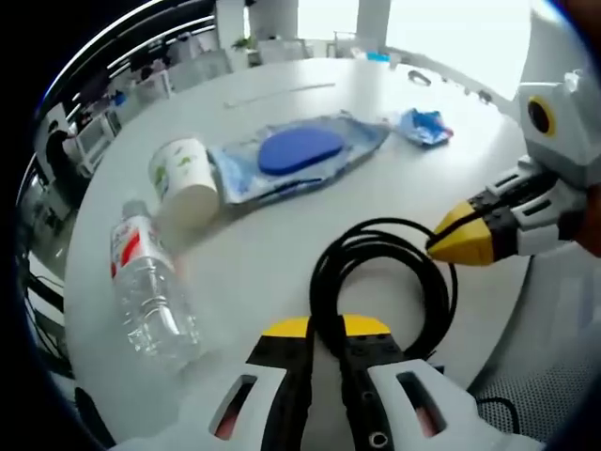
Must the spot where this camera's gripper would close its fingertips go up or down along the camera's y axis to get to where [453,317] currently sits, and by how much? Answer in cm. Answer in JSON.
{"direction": "down", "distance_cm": 1.9}

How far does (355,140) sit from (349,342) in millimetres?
235

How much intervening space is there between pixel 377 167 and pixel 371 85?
441 mm

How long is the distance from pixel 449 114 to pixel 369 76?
32.9 cm

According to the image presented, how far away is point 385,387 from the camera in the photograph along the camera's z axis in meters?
0.048

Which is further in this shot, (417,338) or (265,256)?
(265,256)

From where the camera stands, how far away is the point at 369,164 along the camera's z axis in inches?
8.86

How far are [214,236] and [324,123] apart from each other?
21.1 cm

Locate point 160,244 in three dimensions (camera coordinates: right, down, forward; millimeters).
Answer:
(-129, 11, 124)

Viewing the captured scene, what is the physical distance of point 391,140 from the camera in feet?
0.865

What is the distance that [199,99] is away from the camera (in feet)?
1.403

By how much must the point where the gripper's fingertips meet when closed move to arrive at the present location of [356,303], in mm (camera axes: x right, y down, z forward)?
(30, 2, 14)

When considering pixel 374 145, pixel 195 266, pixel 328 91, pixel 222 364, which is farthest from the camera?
pixel 328 91

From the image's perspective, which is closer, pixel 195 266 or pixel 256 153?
pixel 195 266

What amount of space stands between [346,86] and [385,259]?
1.611ft

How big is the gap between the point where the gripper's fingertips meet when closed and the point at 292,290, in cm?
2.5

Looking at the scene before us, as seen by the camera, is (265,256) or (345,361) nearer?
(345,361)

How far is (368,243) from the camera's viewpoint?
0.153 metres

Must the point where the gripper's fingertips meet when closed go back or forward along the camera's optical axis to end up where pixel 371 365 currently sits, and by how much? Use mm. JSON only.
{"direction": "back", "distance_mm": 63}

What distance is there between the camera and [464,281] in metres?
0.145

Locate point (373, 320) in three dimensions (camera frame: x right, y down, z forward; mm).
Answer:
(27, 45, 91)

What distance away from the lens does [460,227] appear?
0.358 ft

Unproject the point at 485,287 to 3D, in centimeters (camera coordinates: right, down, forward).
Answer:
(16.4, 5.5, 13.9)

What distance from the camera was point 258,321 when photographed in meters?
0.127

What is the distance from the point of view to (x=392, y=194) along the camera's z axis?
199 millimetres

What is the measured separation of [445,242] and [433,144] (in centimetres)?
24.5

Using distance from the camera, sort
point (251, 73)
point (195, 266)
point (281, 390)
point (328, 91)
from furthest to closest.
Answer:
point (251, 73) → point (328, 91) → point (195, 266) → point (281, 390)
